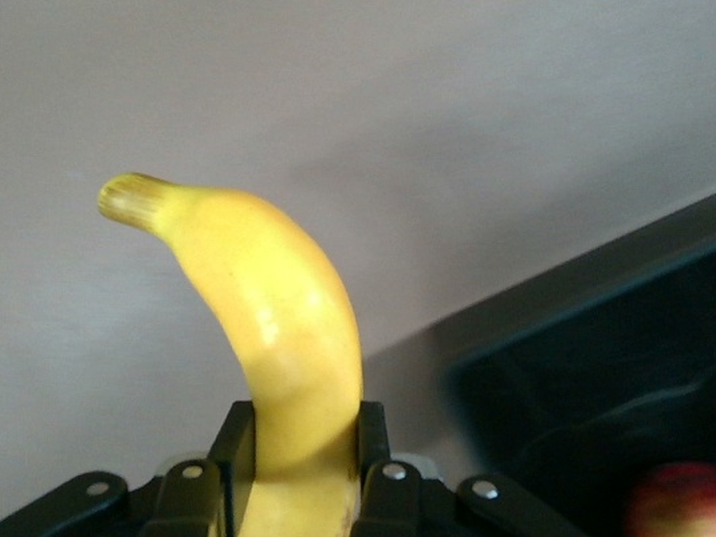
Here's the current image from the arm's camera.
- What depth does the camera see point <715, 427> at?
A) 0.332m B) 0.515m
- A)
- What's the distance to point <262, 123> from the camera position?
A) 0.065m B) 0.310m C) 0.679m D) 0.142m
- B)
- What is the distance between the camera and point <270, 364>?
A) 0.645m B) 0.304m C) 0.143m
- C)
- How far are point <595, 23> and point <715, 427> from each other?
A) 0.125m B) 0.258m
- B)
